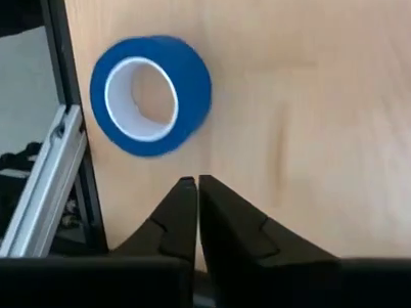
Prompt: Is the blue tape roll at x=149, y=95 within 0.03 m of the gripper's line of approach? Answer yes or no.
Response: yes

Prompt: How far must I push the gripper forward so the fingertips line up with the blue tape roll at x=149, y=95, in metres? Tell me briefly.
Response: 0.092 m.

